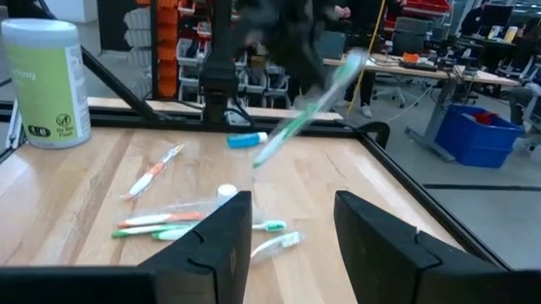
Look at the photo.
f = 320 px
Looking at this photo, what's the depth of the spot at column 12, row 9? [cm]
Approx. 52 cm.

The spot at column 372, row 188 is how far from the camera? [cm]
Approx. 59 cm.

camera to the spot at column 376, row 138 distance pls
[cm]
Approx. 81 cm.

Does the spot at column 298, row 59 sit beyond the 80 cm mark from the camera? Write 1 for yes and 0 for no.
0

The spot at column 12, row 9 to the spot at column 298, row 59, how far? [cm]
Approx. 53 cm.

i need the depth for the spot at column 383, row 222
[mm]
Approx. 77 mm.

